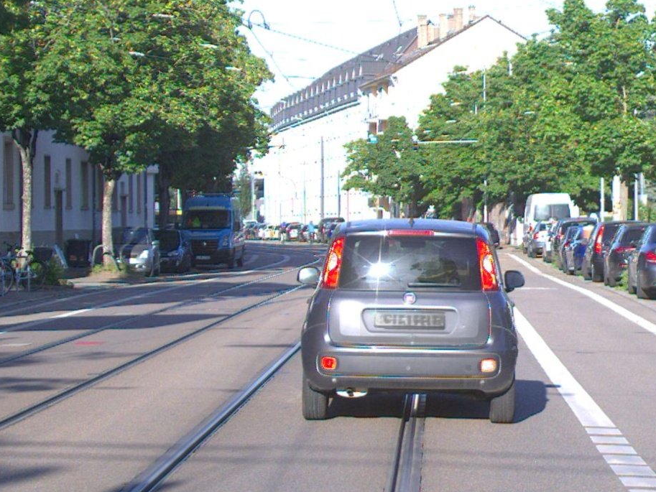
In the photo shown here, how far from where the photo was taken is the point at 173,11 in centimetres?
7021

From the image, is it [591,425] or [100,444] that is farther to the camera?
[591,425]

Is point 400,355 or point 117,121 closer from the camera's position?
point 400,355

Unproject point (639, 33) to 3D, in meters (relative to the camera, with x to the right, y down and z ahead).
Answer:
(8.28, -5.62, 65.27)

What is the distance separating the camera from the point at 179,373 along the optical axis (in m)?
24.0

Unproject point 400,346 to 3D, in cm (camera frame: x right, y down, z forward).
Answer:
(51, 71, 1748)

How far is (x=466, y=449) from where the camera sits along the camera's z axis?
53.0ft

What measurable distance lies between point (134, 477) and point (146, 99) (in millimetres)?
55874

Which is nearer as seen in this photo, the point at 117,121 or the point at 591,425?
the point at 591,425

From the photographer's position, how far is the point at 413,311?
57.3 feet

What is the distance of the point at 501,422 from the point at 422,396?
0.62m

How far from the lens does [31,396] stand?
69.1 feet

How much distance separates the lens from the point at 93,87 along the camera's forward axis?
5652 centimetres

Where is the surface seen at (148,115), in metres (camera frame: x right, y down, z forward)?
(-5.12, -3.72, 70.75)

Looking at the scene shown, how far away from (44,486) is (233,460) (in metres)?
1.85

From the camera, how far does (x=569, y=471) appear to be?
1507 centimetres

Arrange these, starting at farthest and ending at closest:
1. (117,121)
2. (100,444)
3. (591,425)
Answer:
(117,121)
(591,425)
(100,444)

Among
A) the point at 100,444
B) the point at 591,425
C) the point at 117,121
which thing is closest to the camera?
the point at 100,444

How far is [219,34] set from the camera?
7013 centimetres

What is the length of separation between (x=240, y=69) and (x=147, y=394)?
50062 mm

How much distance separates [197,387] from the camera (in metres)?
21.9

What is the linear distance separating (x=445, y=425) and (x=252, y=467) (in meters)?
3.17

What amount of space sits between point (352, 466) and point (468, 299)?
280 cm
